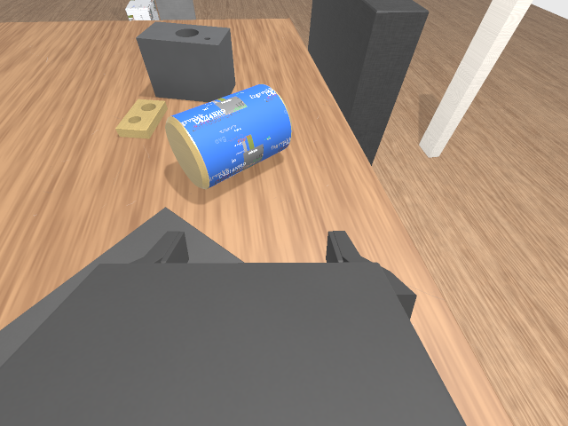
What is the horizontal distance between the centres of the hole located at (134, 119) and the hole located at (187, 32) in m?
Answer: 0.115 m
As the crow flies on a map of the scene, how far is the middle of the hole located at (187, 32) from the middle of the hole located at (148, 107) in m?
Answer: 0.086 m
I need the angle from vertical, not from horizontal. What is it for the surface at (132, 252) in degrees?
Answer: 90 degrees
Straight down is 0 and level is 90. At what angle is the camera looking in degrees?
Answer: 39 degrees
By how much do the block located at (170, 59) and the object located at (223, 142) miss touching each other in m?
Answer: 0.076 m
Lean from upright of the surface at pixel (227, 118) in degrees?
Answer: 63 degrees
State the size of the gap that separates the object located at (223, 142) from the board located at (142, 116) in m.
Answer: 0.068 m
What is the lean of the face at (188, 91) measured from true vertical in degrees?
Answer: 0 degrees
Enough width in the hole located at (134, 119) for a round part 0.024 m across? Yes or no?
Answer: no
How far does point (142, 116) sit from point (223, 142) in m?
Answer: 0.169 m
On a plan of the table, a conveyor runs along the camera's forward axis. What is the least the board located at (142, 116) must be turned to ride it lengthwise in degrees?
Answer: 1 degree
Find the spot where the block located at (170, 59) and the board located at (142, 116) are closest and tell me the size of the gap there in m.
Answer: 0.027 m
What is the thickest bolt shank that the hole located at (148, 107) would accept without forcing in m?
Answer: 0.019 m
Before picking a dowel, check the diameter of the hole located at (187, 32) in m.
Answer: 0.030 m
